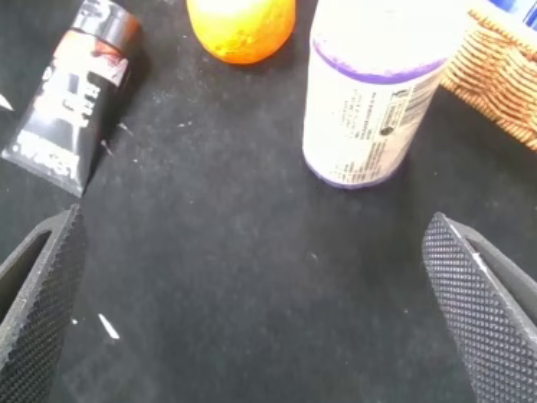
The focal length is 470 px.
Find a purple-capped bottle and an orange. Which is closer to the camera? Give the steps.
Purple-capped bottle: pixel (387, 28), depth ~ 19.3 cm
Orange: pixel (244, 15), depth ~ 28.3 cm
Compare the depths: 19.3 < 28.3
Closer: purple-capped bottle
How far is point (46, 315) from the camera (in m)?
0.102
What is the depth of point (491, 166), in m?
0.287
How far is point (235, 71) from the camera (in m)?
0.338
